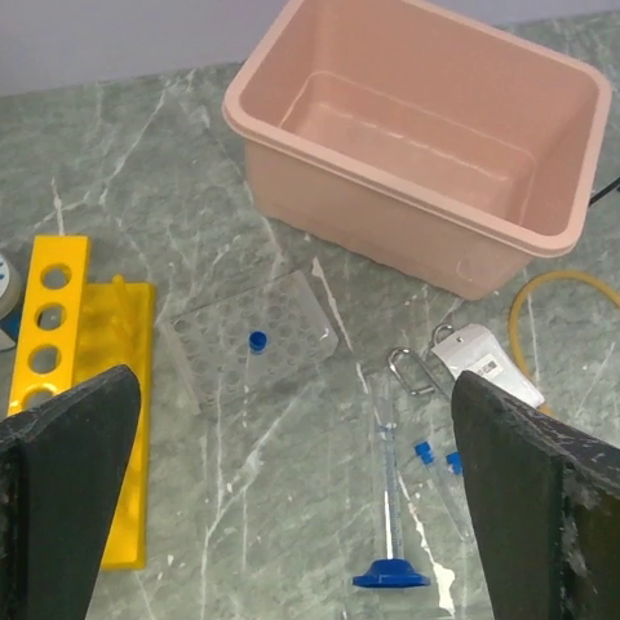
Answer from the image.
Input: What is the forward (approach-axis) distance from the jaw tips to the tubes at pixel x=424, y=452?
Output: The tubes at pixel x=424, y=452 is 12.5 cm ahead.
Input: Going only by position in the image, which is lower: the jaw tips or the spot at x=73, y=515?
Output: In the image, the spot at x=73, y=515 appears lower than the jaw tips.
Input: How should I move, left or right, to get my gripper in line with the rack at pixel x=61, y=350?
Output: From what I can see, left.
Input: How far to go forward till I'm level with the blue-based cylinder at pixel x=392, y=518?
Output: 7.6 cm along the approach axis.
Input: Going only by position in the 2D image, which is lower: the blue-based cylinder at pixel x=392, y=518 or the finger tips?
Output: The blue-based cylinder at pixel x=392, y=518 is lower in the 2D image.
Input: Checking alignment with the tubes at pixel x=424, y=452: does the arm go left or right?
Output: Going by the photo, right.
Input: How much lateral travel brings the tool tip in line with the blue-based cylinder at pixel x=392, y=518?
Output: For the blue-based cylinder at pixel x=392, y=518: 6.7 cm right.
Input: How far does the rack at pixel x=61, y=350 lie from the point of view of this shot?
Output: Roughly 38.4 cm from the viewpoint.
